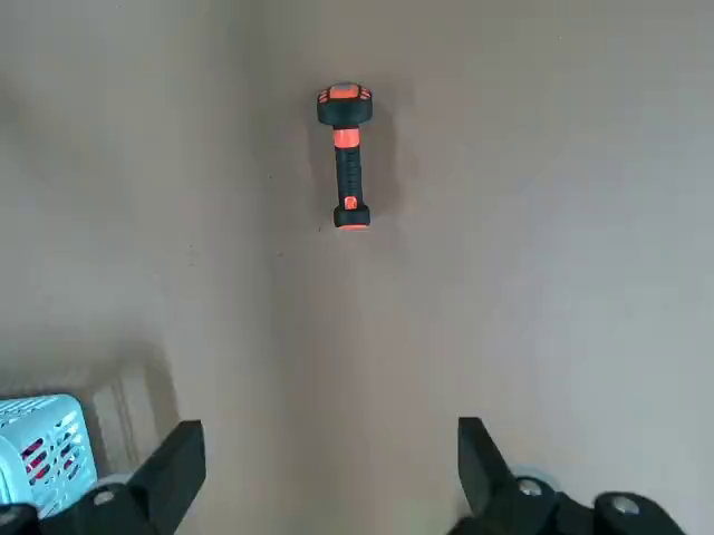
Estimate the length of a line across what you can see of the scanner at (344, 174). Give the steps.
True size ≈ 18.0 cm
Edge pixels: (344, 83), (344, 227)
Size in pixels = 227 − 83 = 144 px
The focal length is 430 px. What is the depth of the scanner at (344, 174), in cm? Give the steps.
Depth = focal length × true size ÷ size in pixels = 430 × 18.0 ÷ 144 = 53.8 cm
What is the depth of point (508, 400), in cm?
67.0
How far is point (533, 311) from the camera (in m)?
0.64
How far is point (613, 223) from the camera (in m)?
0.62
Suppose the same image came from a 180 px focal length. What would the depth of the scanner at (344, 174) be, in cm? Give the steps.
Depth = focal length × true size ÷ size in pixels = 180 × 18.0 ÷ 144 = 22.5 cm
